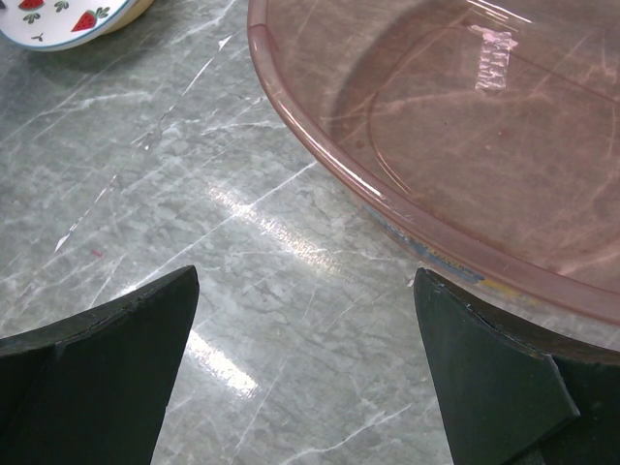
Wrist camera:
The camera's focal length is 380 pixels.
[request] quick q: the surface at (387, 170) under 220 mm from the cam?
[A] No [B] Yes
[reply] [A]
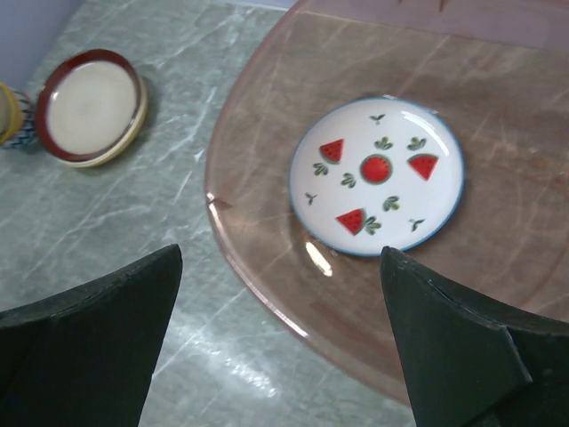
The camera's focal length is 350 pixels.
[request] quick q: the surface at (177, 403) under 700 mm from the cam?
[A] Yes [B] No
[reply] [A]
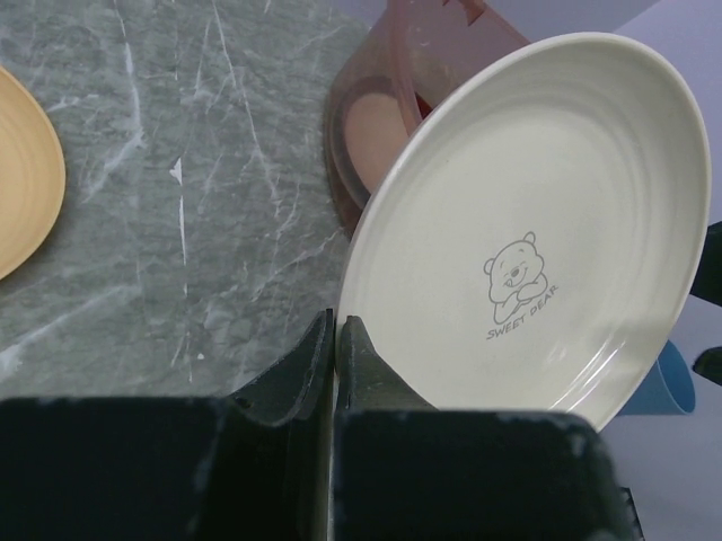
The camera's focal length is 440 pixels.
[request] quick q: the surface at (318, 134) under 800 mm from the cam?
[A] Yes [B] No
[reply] [A]
